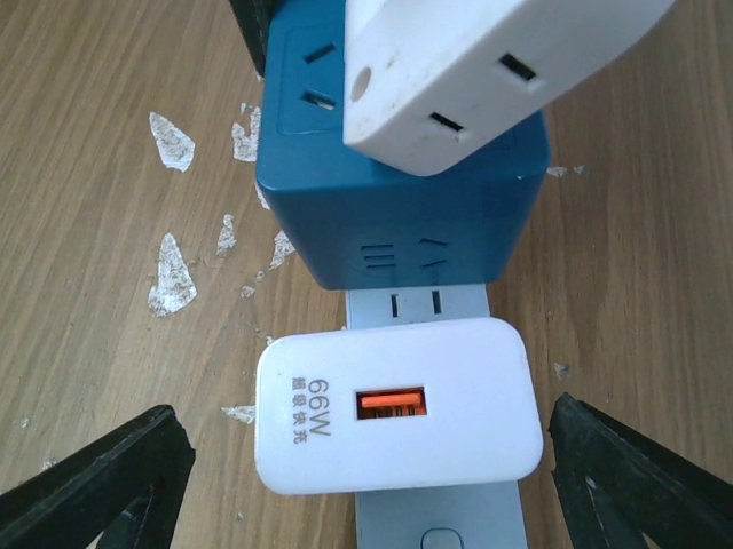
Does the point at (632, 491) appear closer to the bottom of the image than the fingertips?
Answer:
Yes.
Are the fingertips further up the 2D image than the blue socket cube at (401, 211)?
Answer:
No.
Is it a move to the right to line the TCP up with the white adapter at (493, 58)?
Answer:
Yes.
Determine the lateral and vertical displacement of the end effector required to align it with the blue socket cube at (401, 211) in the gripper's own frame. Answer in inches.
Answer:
Move 0.3in to the right and 1.7in up.
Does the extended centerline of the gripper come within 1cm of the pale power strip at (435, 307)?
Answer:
No.
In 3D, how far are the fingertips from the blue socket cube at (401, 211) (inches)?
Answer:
The gap is 1.9in.
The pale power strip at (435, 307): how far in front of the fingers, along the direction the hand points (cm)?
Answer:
4.8cm ahead.
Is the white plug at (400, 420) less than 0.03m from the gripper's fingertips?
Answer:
Yes.
